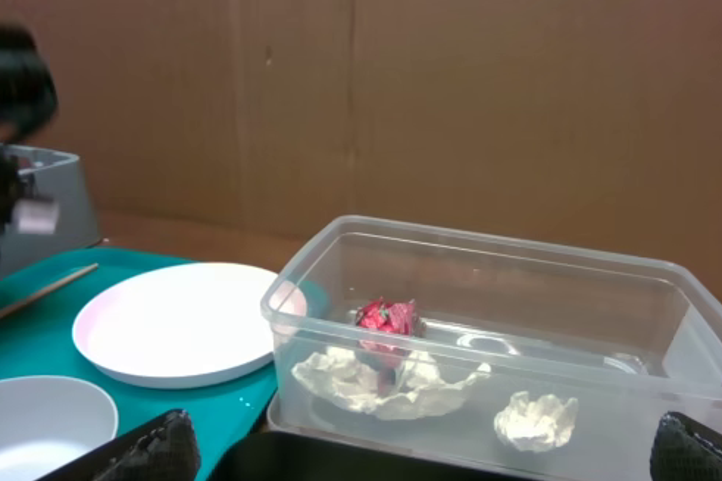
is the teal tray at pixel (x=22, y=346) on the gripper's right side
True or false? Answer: false
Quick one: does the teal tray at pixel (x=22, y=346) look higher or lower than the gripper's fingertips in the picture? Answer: higher
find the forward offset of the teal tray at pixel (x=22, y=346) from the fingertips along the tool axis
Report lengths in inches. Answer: 9.7
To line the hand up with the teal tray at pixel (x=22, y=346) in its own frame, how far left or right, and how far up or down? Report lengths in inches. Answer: left: 12.9; down: 6.0
